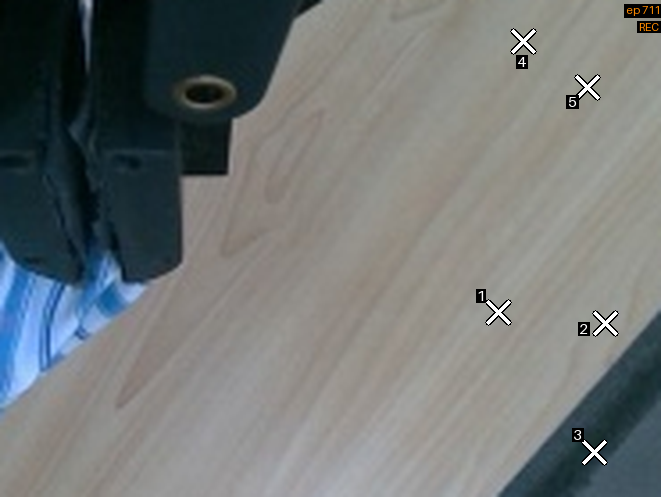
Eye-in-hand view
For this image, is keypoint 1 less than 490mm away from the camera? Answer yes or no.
Yes
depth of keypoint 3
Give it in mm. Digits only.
1218
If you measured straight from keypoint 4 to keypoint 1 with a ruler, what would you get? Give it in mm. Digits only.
109
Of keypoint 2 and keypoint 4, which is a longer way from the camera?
keypoint 2
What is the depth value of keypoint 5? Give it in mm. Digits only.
308
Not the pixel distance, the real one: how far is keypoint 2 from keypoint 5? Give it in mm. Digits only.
107
